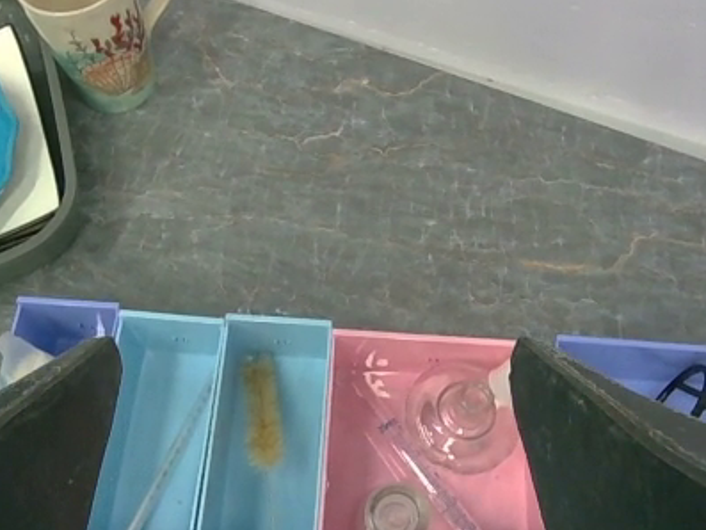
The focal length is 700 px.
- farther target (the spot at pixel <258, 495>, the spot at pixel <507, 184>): the spot at pixel <507, 184>
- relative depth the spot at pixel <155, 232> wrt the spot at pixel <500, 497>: 8.6 centimeters
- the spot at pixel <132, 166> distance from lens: 61.6 centimeters
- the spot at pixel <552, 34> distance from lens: 61.3 centimeters
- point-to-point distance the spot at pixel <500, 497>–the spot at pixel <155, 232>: 34.7 centimeters
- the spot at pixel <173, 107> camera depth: 64.4 centimeters
